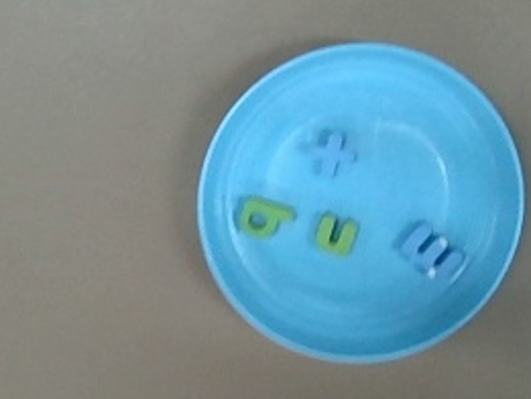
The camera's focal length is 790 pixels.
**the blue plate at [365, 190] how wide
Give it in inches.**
~7.9 inches

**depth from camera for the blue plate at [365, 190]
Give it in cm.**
~50.6 centimetres

